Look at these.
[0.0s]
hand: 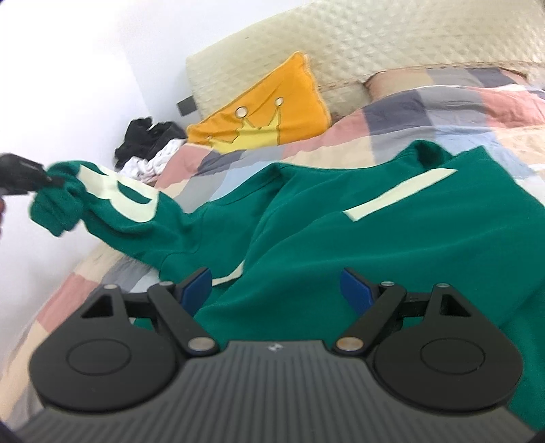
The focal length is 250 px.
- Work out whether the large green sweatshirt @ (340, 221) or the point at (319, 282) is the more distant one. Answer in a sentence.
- Of the large green sweatshirt @ (340, 221) and the point at (319, 282), the one with the larger depth is the large green sweatshirt @ (340, 221).
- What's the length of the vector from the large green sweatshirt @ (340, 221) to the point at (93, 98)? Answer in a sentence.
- Measured in 3D, the distance from the large green sweatshirt @ (340, 221) to the point at (93, 98) is 1442 millimetres.
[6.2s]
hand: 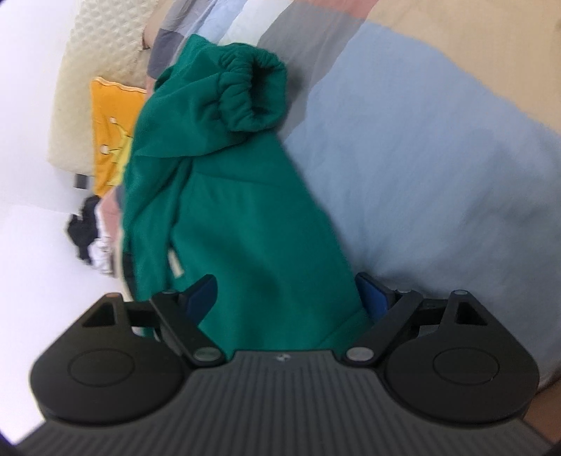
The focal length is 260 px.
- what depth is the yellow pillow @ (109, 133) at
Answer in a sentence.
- The camera is separated from the yellow pillow @ (109, 133) by 886 millimetres.
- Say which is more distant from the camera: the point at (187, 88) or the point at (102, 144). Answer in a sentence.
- Comparing the point at (102, 144) and the point at (187, 88), the more distant object is the point at (102, 144).
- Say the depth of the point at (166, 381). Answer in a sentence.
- The point at (166, 381) lies at roughly 43 millimetres from the camera.
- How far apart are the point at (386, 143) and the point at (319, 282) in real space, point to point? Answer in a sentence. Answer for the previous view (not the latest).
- The distance separating the point at (386, 143) and the point at (319, 282) is roughly 458 millimetres.
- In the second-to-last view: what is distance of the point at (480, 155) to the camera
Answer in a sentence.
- The point at (480, 155) sits 290 millimetres from the camera.
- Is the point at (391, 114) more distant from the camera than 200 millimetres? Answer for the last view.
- No
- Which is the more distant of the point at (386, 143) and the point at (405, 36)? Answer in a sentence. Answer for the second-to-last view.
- Of the point at (386, 143) and the point at (405, 36), the one farther from the camera is the point at (405, 36).
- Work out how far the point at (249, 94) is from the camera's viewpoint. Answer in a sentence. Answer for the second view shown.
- Seen from the camera, the point at (249, 94) lies at a depth of 210 millimetres.
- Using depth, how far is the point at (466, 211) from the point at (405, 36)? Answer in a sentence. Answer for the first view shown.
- The distance separating the point at (466, 211) and the point at (405, 36) is roughly 843 millimetres.
